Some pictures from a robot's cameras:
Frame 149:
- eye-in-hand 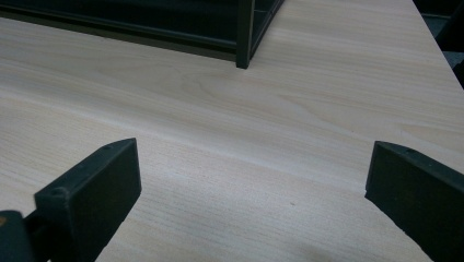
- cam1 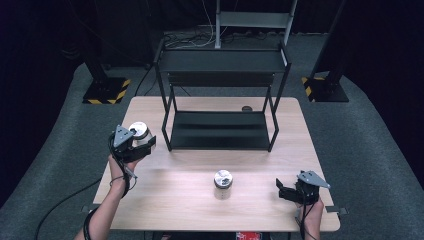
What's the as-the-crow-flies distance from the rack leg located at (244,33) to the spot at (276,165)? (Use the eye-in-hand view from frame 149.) 6.0 inches
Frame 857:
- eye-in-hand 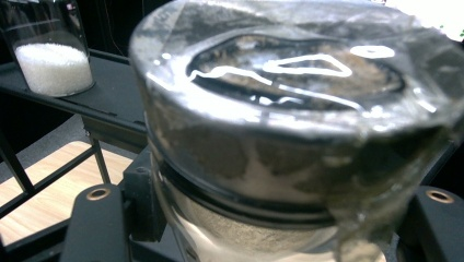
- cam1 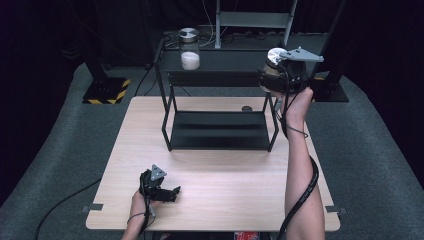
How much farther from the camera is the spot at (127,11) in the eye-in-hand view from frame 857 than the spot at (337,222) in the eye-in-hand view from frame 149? 43.1 inches
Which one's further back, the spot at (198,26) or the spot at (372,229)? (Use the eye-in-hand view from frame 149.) the spot at (198,26)
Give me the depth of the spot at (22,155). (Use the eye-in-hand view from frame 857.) 49.2 inches
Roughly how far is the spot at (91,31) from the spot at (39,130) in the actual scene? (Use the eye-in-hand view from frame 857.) 25.7 inches
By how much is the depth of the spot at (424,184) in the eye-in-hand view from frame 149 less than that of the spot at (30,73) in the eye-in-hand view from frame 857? 5.0 inches
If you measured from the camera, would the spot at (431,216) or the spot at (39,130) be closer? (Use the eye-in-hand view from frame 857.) the spot at (431,216)
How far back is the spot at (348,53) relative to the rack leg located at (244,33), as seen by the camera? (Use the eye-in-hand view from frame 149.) 2.3 inches
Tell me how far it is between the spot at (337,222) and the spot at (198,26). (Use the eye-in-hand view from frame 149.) 10.5 inches
